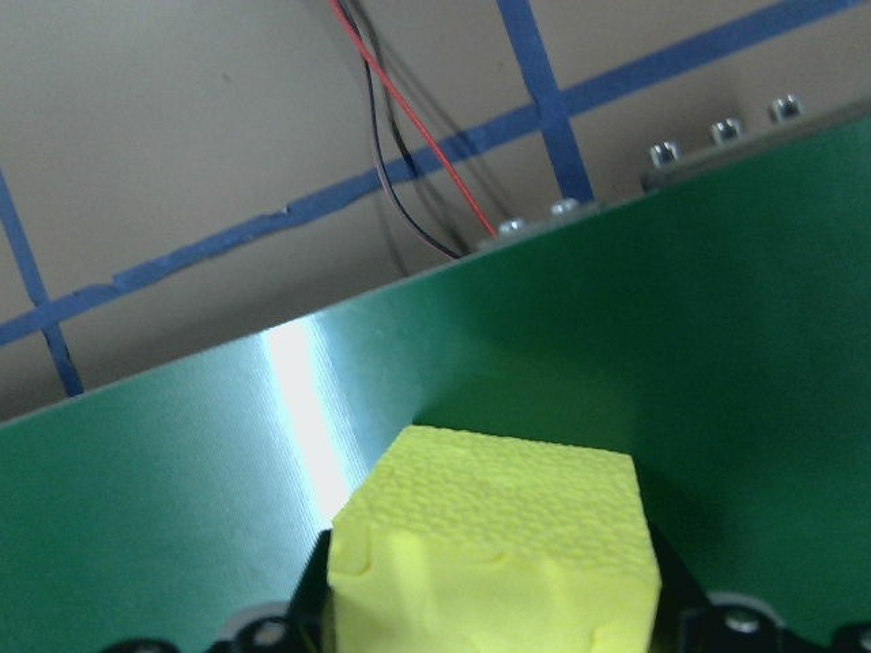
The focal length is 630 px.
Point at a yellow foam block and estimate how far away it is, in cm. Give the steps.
Location: (479, 543)
Edge pixels: (332, 540), (649, 540)
Span in the image = 649 − 332 = 317 px
Actual span ≈ 6.4 cm
Depth = focal length × actual span ÷ span in the image = 630 × 6.4 ÷ 317 = 12.7 cm
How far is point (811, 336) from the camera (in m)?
0.147
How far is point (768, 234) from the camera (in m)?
0.145
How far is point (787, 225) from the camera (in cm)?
14.3
